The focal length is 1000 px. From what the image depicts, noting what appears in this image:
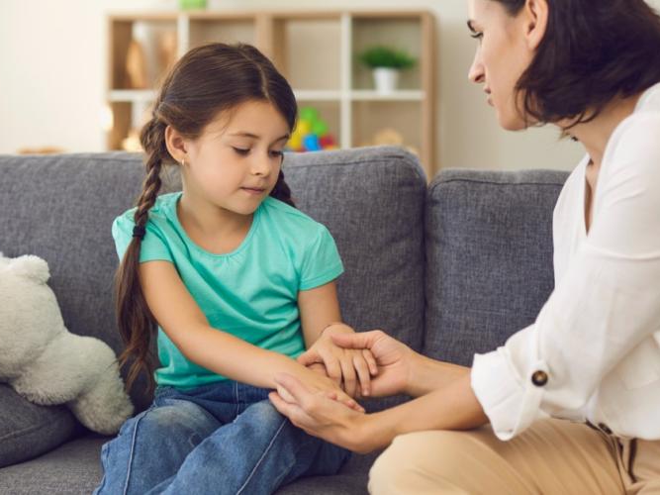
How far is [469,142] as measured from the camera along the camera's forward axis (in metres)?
5.00

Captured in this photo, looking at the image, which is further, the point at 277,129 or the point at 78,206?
the point at 78,206

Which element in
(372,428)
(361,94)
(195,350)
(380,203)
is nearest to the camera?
(372,428)

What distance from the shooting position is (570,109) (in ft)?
4.32

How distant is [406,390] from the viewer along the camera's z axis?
155 centimetres

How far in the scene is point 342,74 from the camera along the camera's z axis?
4.85m

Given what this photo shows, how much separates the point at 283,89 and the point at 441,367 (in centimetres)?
54

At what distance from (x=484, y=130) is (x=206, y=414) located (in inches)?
141

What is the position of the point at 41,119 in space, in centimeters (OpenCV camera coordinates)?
(-153, -68, 528)

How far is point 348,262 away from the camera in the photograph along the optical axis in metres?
1.89

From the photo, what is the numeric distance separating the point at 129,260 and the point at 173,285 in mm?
86

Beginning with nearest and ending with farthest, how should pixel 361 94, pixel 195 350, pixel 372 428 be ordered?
pixel 372 428, pixel 195 350, pixel 361 94

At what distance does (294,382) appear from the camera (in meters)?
1.47

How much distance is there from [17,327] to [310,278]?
52 cm

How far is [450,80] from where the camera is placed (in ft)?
16.5

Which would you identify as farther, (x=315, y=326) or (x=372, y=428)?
(x=315, y=326)

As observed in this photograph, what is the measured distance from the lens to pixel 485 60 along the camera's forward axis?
138cm

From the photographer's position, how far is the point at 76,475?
1.56 m

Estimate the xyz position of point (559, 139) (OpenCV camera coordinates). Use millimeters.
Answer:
(326, -154, 1418)

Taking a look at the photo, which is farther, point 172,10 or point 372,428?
point 172,10

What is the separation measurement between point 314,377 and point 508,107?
49 cm

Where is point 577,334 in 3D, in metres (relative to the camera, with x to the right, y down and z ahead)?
(0.29, 0.10, 1.17)

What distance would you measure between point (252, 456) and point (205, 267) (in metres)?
0.41
